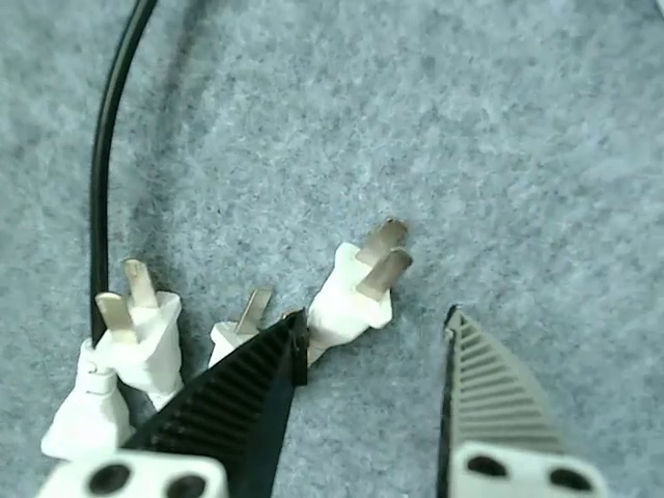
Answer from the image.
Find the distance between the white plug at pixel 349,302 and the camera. Depth: 11.7 cm.
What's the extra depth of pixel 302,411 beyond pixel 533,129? It's 3.6 cm farther away.
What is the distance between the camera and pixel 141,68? I'd estimate 10.5 cm.
